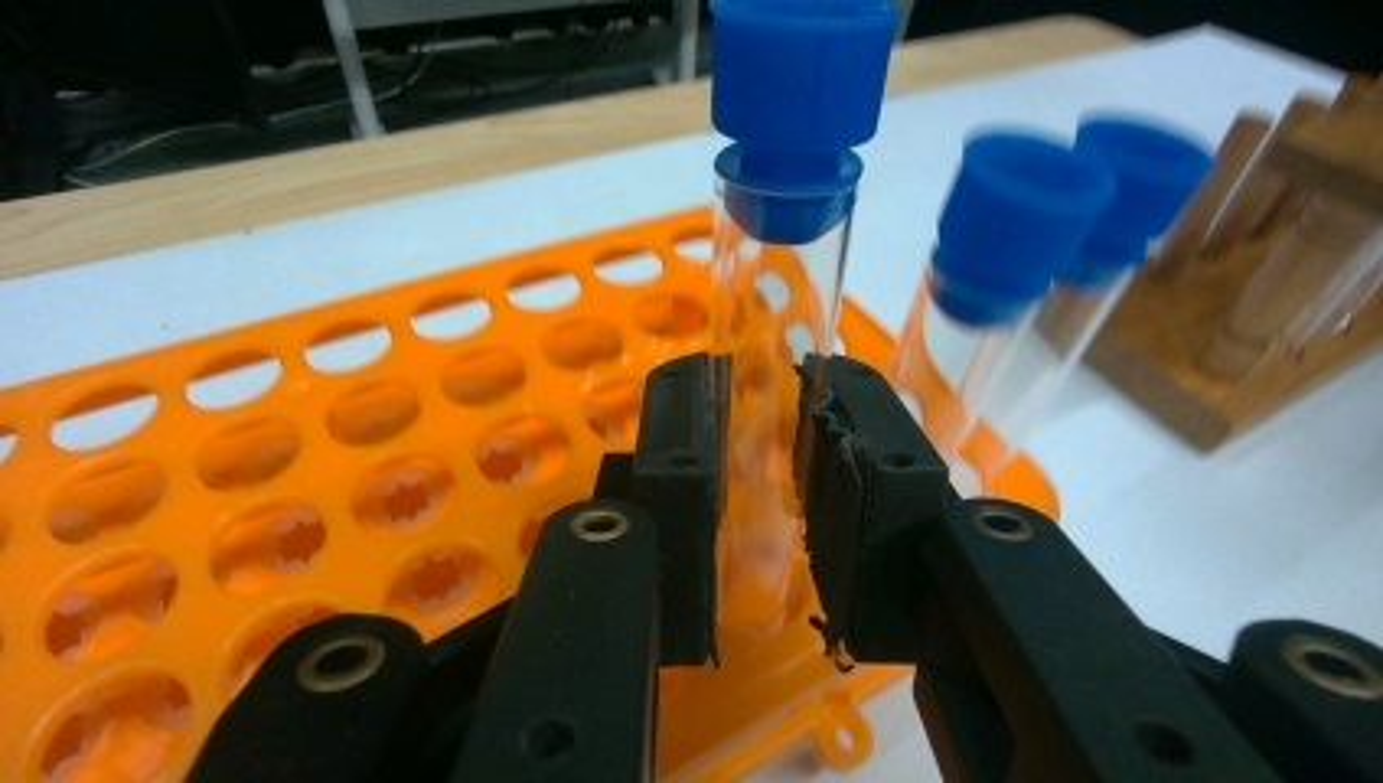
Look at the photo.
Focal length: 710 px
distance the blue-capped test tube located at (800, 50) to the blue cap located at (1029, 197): 3.2 centimetres.
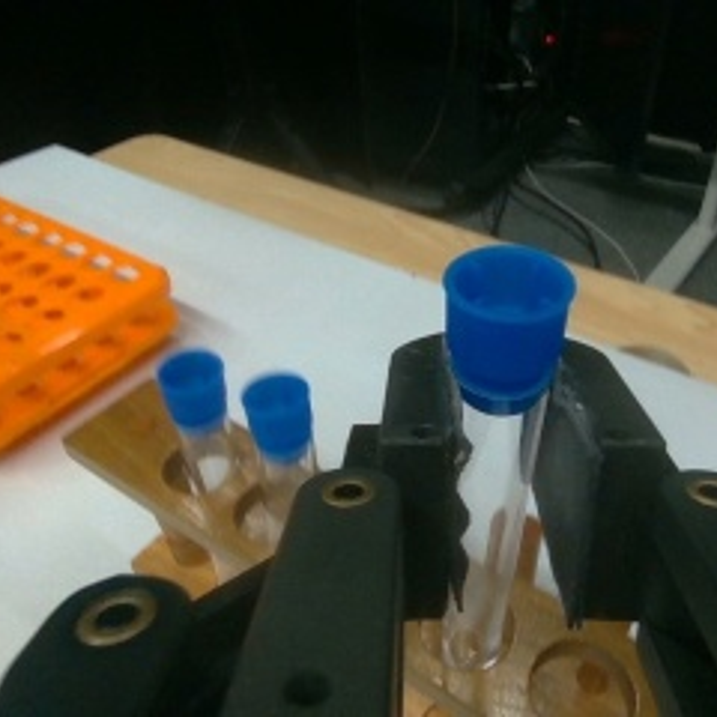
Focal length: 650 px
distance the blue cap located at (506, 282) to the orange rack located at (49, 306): 31.5 centimetres.
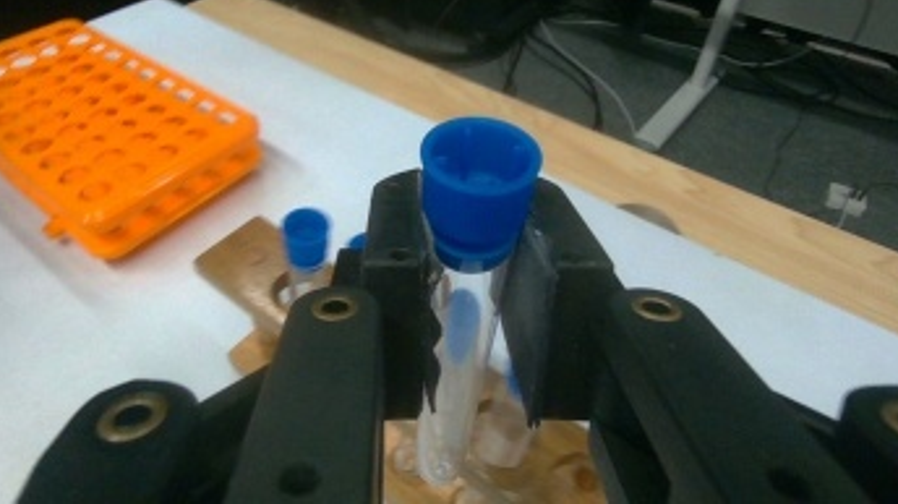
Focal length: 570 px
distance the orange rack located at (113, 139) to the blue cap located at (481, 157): 34.2 centimetres.
